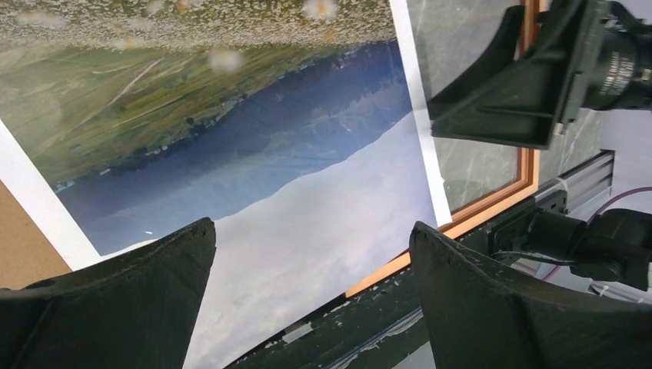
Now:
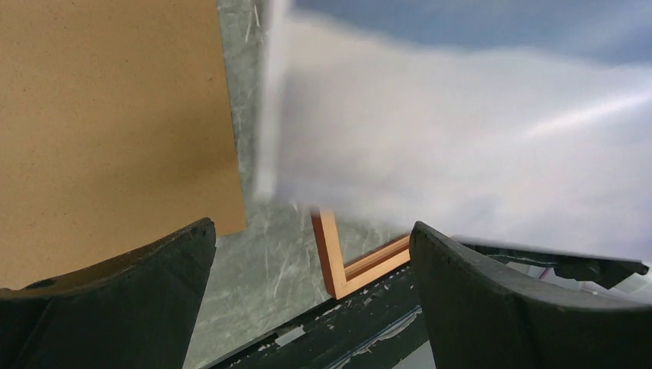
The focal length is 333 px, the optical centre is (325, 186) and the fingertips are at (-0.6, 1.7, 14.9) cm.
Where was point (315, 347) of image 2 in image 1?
[323, 343]
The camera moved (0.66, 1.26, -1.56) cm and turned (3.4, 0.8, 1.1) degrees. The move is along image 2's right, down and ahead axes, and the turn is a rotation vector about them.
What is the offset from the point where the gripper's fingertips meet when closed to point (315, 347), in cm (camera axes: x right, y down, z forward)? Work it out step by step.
Match in image 1: (323, 343)
Lens distortion: small
Corrected for the turn = (323, 343) rotated by (-3.4, -0.8, -1.1) degrees = (322, 368)
Shift in y = 368 - 347 = 21 px
Pixels from centre = 368 - 186 = 182 px
Depth = (focal length * move down - pixels from centre * move ahead) / shift = (333 * 1.26 - 182 * (-1.56)) / 21 = (419.58 - (-283.92)) / 21 = 703.5 / 21 = 33.5 cm
Right of the camera = (x - centre x) * depth / focal length = (315 - 325) * 33.5 / 333 = -1.0 cm
Down from the camera = (y - centre y) * depth / focal length = (347 - 186) * 33.5 / 333 = 16.2 cm
From the fingertips = (right, down, depth) - fingertips = (-1.0, 16.2, 33.5) - (-0.6, 1.7, 14.9) = (-0.4, 14.5, 18.6) cm
Between the fingers? no
